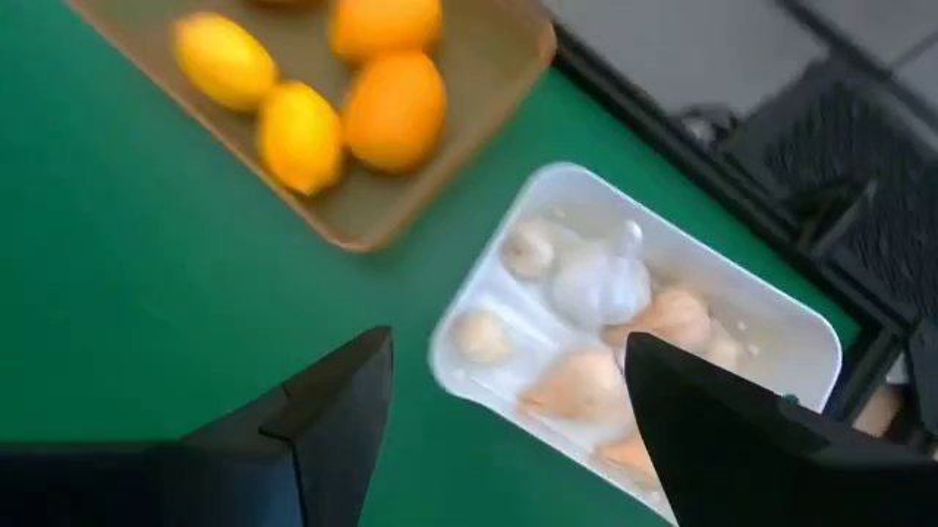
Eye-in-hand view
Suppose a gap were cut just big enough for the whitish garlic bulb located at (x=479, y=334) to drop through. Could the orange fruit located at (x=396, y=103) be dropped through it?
no
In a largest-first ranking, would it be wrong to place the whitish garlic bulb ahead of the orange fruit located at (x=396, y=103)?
yes
